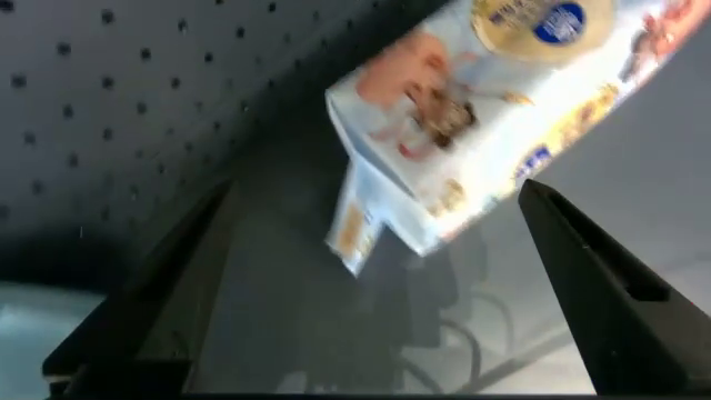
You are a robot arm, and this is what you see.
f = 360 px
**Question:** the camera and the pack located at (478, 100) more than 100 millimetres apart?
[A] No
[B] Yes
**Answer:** [B] Yes

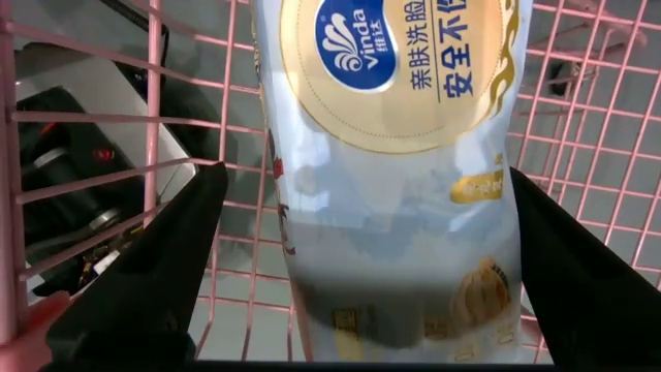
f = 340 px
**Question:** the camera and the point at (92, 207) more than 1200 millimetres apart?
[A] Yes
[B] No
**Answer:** [B] No

